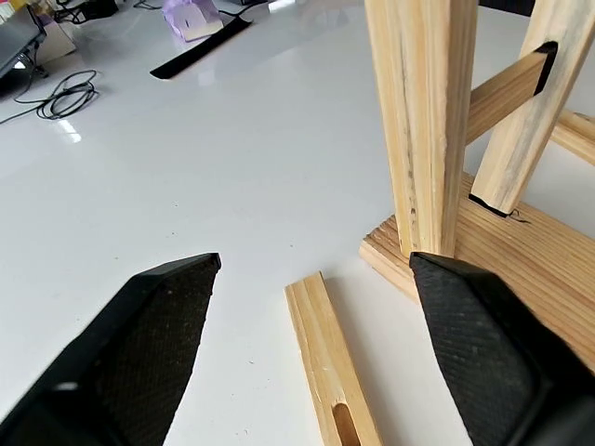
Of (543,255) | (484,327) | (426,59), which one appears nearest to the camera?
(484,327)

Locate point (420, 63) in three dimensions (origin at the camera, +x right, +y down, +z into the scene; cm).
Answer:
(4.6, -7.1, 11.3)

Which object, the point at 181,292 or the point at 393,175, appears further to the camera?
the point at 393,175

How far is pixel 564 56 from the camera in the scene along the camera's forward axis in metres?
0.168

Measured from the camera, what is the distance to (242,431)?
0.193 metres

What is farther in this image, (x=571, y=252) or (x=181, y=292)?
(x=571, y=252)

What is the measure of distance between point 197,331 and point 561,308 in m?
0.245

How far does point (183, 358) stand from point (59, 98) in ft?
2.577

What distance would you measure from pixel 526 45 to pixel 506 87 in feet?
0.170

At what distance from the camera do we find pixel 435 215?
17.0cm

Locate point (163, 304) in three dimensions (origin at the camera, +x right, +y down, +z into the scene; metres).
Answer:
(-0.033, 0.015, 0.066)

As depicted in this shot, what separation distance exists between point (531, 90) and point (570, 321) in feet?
0.514

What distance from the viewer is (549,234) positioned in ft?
0.787

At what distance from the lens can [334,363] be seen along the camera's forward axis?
7.77 inches

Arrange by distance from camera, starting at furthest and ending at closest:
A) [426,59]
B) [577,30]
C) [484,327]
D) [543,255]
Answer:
[543,255] → [577,30] → [426,59] → [484,327]

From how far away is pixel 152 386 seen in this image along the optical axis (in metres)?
0.061

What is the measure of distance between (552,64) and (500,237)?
129mm

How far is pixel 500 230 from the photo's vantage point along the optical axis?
0.808 feet

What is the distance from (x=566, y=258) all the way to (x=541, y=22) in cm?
17.2

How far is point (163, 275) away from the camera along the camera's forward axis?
0.230 ft

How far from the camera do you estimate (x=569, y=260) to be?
224 mm

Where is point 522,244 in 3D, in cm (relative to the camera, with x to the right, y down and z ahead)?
(18.1, 0.3, 23.6)

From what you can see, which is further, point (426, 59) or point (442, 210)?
point (442, 210)
